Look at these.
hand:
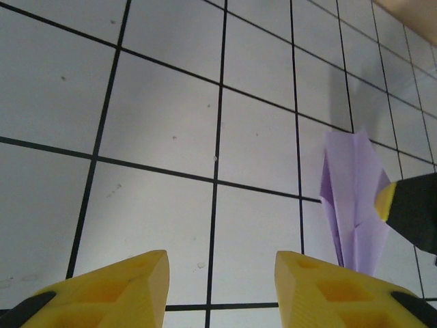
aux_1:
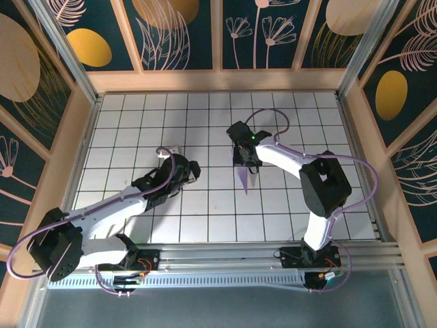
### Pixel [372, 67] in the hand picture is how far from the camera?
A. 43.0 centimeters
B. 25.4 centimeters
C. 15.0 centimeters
A. 43.0 centimeters

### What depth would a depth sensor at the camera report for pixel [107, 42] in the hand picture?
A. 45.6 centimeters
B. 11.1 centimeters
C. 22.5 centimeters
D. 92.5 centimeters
C. 22.5 centimeters

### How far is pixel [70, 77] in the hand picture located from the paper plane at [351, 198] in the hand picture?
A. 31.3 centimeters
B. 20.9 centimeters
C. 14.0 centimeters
A. 31.3 centimeters

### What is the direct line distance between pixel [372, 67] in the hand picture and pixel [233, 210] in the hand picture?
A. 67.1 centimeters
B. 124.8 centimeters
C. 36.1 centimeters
C. 36.1 centimeters

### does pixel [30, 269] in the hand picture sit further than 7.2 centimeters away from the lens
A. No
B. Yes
B. Yes

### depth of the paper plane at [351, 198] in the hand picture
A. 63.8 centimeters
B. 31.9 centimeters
B. 31.9 centimeters

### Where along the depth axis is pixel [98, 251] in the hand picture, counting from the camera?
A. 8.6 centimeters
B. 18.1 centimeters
B. 18.1 centimeters

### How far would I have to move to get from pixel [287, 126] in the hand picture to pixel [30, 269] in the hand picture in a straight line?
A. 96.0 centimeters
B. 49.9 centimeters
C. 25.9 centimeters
C. 25.9 centimeters

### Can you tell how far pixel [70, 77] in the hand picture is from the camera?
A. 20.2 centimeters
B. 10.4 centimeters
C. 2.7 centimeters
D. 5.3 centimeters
A. 20.2 centimeters

